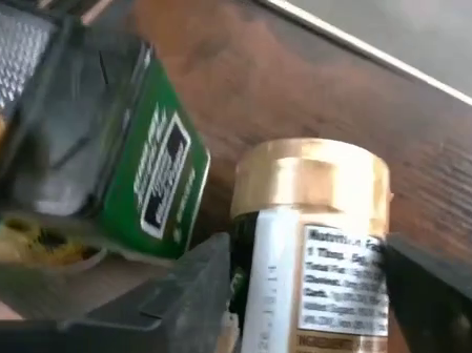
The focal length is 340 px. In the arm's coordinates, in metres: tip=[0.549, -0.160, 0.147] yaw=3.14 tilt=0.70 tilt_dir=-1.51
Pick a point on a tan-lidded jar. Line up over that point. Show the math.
Tan-lidded jar: at (310, 264)
Where the gripper would land: (308, 248)
Gap right in the image ≈ 0.000 m
Gap up in the image ≈ -0.008 m
Image right, in the arm's axes = (cos(yaw), sin(yaw)) = (cos(3.14), sin(3.14)) = (-1.000, 0.002)
Image up, in the arm's axes = (-sin(yaw), cos(yaw)) = (-0.002, -1.000)
Move = gap right × image right + gap up × image up = 0.000 × (-1.000, 0.002) + (-0.008) × (-0.002, -1.000) = (0.000, 0.008) m
New position = tip + move = (0.549, -0.160) + (0.000, 0.008) = (0.549, -0.152) m
Distance to move = √(0.000² + 0.008²) = 0.008 m
Lined up to begin with (within 0.02 m)? 0.008 < 0.02, so yes
